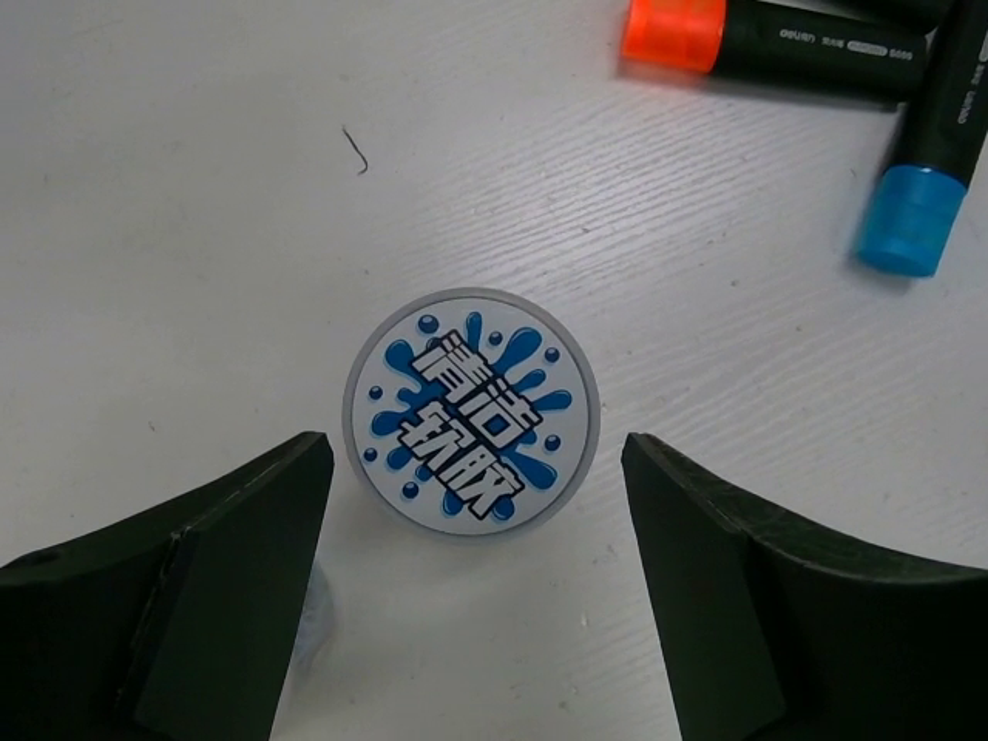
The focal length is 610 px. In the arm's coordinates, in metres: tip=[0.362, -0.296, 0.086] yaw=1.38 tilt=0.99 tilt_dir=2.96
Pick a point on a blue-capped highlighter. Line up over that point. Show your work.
Blue-capped highlighter: at (923, 186)
Where the gripper would land: (474, 444)
Offset right in the image ≈ 0.149 m
Offset up in the image ≈ 0.085 m
Image right, in the arm's axes = (cos(yaw), sin(yaw)) = (cos(1.38), sin(1.38)) = (0.190, 0.982)
Image up, in the arm's axes = (-sin(yaw), cos(yaw)) = (-0.982, 0.190)
Move = offset right × image right + offset up × image up = 0.149 × (0.190, 0.982) + 0.085 × (-0.982, 0.190) = (-0.055, 0.162) m
New position = tip + move = (0.362, -0.296) + (-0.055, 0.162) = (0.307, -0.134) m
Distance to move = √((-0.055)² + 0.162²) = 0.171 m
Lined up to begin with (within 0.02 m)? 0.171 ≥ 0.02, so no
